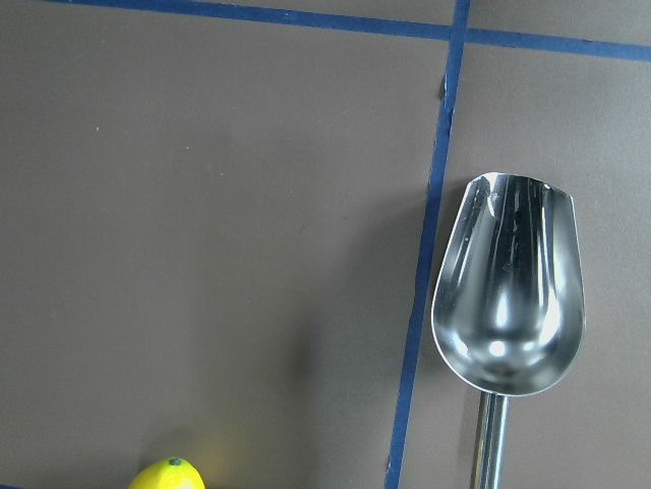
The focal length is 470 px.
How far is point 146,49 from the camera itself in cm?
34.9

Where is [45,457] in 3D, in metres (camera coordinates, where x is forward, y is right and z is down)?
(0.383, -0.231, 0.176)

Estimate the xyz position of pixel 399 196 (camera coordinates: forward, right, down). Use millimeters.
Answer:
(343, 53, -34)

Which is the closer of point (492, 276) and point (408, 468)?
point (492, 276)

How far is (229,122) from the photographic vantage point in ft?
1.14

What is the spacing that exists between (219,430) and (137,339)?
0.10 metres

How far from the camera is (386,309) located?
35.1 cm

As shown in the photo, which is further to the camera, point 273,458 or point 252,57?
point 273,458

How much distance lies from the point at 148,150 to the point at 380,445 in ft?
0.94

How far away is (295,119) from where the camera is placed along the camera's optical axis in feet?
1.13

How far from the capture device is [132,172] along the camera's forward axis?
0.36 m

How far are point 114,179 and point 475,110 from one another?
0.27 metres

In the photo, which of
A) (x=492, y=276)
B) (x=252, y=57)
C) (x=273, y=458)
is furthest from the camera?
(x=273, y=458)

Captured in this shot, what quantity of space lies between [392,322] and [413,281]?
34 millimetres

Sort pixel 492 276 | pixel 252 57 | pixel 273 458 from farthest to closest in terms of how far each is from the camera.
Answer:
pixel 273 458 → pixel 252 57 → pixel 492 276

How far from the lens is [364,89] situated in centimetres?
33.9

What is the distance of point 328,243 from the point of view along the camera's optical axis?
35.0cm

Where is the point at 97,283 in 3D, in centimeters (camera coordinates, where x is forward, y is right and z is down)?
(36.7, -17.9, 3.2)

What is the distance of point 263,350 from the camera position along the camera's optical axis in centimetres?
36.1

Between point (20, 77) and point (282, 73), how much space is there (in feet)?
0.66

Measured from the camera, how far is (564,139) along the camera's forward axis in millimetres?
331

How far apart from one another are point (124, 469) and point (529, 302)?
33.7 centimetres
